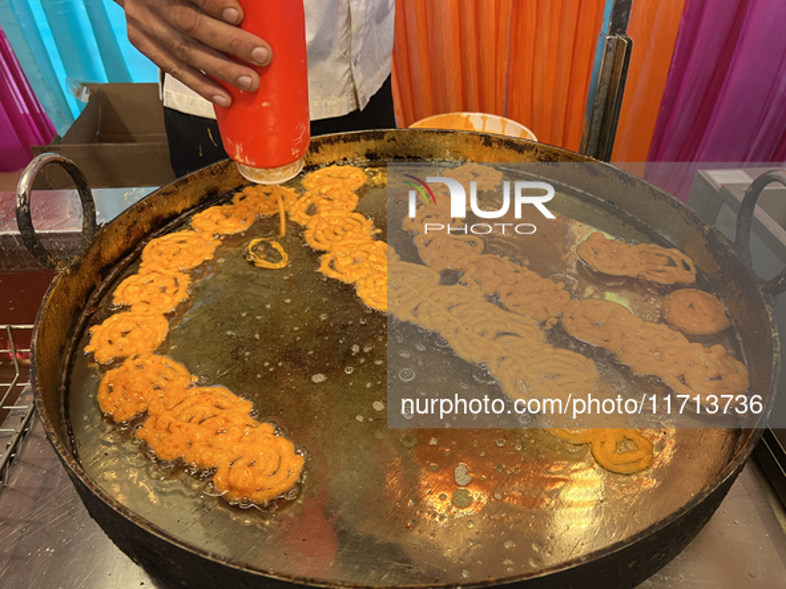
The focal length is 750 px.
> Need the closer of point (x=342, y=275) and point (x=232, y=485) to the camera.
Point (x=232, y=485)
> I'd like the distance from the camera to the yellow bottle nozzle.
Around 75.5 cm
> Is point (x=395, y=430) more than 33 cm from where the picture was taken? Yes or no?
Yes
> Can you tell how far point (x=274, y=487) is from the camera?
Around 68.1 cm
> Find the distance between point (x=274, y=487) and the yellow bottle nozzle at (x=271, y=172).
Around 30.7 cm
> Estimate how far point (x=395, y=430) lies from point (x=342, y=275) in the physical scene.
Around 23.4 cm
